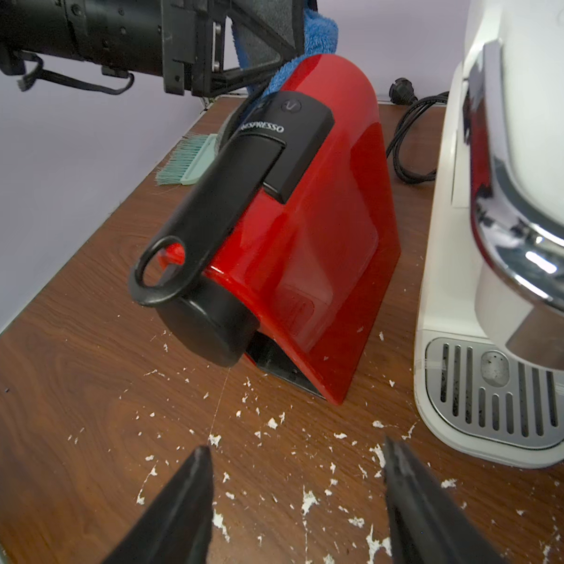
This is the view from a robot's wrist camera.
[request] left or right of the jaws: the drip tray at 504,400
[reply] right
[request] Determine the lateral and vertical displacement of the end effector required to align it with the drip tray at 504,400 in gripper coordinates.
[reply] 16.2 cm to the right, then 9.1 cm down
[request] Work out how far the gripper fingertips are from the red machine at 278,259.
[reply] 9.9 cm
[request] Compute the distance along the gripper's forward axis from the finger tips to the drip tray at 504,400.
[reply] 11.4 cm
